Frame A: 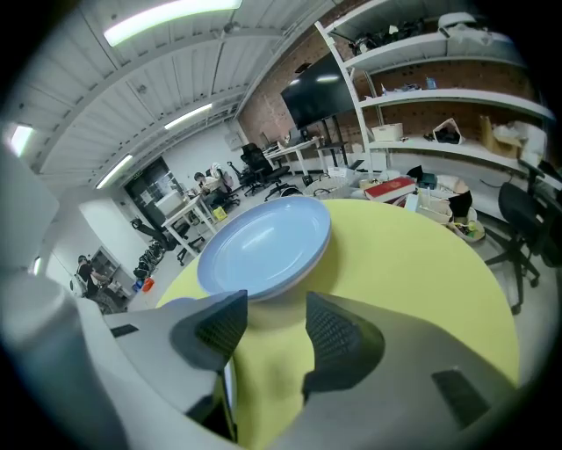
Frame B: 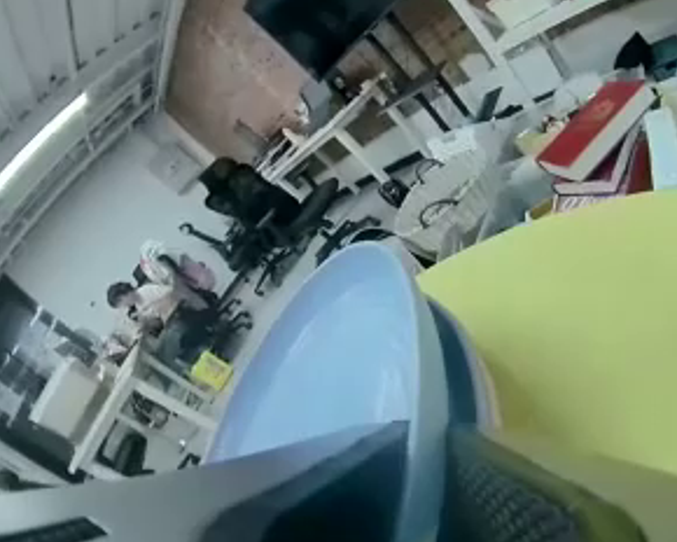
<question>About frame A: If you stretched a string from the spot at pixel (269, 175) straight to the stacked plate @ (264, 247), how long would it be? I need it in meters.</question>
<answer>The direct distance between the spot at pixel (269, 175) and the stacked plate @ (264, 247) works out to 2.29 meters.</answer>
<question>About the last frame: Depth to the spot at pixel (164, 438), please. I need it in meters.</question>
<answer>Measured from the camera, the spot at pixel (164, 438) is 3.16 meters away.</answer>
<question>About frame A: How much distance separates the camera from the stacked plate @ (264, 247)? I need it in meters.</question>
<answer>The camera sees the stacked plate @ (264, 247) at a depth of 0.25 meters.</answer>
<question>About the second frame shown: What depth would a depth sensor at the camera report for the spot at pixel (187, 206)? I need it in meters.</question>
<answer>The range from the camera to the spot at pixel (187, 206) is 4.98 meters.</answer>
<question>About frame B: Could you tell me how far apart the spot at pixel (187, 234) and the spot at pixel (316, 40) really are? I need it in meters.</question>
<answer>From the spot at pixel (187, 234) to the spot at pixel (316, 40) it is 3.72 meters.</answer>
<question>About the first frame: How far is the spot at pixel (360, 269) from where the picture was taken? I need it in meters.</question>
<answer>The distance between the camera and the spot at pixel (360, 269) comes out to 0.14 meters.</answer>
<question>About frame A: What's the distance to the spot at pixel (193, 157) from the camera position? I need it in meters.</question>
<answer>The distance between the lens and the spot at pixel (193, 157) is 3.89 meters.</answer>
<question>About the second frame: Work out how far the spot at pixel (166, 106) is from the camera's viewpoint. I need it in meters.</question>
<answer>The spot at pixel (166, 106) is at a depth of 4.73 meters.</answer>
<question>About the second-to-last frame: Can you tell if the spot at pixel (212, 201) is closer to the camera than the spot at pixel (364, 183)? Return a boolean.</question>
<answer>false</answer>
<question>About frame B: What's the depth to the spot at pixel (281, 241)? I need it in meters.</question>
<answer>Measured from the camera, the spot at pixel (281, 241) is 2.40 meters away.</answer>
